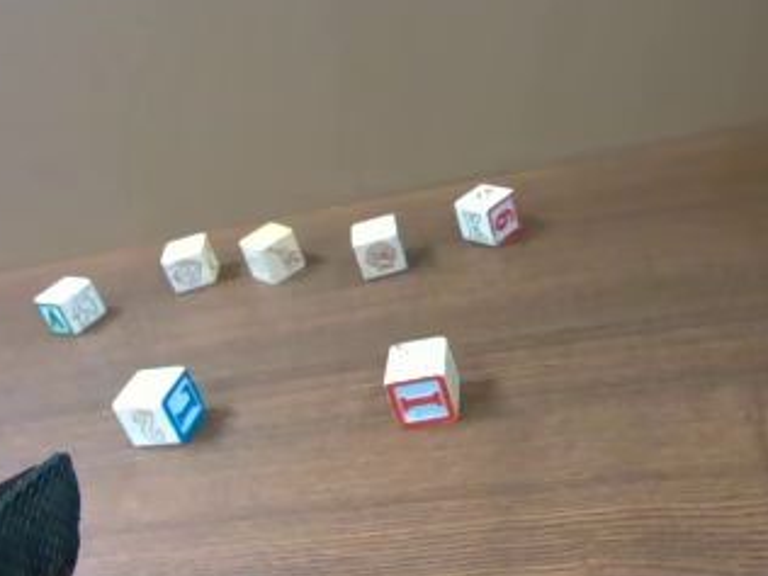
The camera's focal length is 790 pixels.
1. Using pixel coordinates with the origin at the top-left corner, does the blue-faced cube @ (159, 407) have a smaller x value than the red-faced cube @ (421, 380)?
yes
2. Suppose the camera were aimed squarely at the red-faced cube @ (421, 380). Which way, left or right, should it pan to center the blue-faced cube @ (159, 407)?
left
